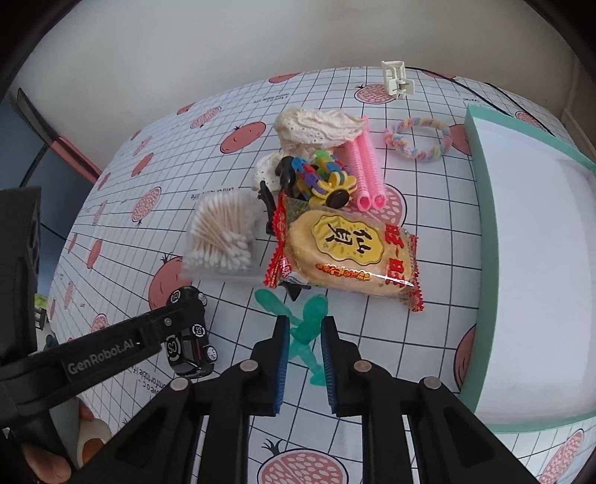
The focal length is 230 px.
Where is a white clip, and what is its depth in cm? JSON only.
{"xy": [397, 80], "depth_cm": 19.6}
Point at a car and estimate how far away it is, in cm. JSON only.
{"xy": [190, 343], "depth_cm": 13.7}
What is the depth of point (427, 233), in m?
0.154
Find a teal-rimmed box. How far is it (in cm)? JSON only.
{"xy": [489, 225], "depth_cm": 12.2}
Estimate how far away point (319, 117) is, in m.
0.152
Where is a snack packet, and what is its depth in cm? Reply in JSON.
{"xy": [346, 253], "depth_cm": 11.7}
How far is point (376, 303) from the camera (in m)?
0.147
